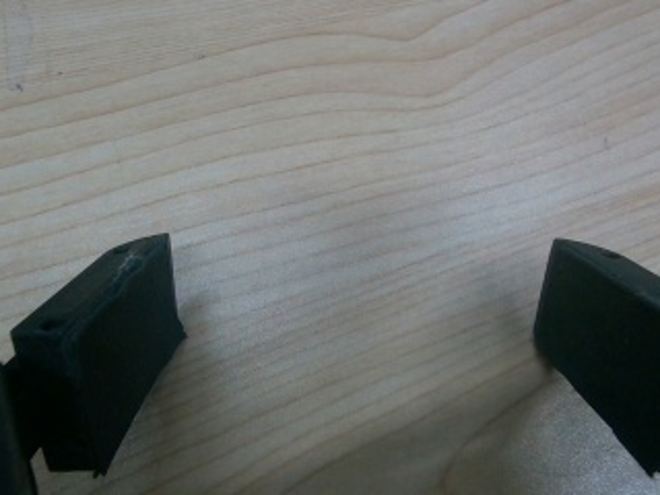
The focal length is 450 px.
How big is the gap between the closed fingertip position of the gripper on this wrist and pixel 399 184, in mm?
28

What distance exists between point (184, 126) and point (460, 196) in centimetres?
7.9

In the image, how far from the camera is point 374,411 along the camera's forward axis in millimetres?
94

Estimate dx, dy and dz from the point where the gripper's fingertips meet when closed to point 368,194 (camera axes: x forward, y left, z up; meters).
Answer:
(0.004, -0.004, 0.021)

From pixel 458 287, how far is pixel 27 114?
130mm

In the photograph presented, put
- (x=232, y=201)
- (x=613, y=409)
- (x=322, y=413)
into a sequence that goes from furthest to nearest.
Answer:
(x=232, y=201), (x=322, y=413), (x=613, y=409)

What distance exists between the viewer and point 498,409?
0.095 m

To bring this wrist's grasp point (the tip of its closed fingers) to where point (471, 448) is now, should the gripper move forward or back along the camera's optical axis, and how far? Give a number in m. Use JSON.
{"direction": "back", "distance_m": 0.023}

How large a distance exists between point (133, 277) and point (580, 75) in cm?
14.0

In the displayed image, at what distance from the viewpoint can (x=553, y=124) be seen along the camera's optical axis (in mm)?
130

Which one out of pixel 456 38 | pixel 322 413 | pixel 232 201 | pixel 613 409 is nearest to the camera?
pixel 613 409

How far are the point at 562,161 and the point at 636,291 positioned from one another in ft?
0.228

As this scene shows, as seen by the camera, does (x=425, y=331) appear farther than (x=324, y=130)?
No

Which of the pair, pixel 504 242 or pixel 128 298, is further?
pixel 504 242

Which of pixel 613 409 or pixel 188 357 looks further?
pixel 188 357

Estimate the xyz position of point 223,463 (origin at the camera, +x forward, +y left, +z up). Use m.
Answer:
(0.089, 0.021, -0.043)

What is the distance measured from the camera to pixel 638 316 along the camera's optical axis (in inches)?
2.52

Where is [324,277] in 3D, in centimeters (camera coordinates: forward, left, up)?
(10.7, 0.1, -0.7)

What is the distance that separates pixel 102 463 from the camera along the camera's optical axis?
0.216 ft

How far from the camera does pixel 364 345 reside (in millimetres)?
100

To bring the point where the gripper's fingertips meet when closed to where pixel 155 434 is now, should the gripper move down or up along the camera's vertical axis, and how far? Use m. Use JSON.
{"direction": "down", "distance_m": 0.031}

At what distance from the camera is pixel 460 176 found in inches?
4.76

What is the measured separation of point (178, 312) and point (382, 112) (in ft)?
0.259

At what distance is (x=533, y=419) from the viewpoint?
9.4 cm

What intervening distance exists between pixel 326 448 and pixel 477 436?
0.101 feet

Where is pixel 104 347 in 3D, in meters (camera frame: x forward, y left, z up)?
(0.067, 0.034, -0.015)

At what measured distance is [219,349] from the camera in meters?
0.099
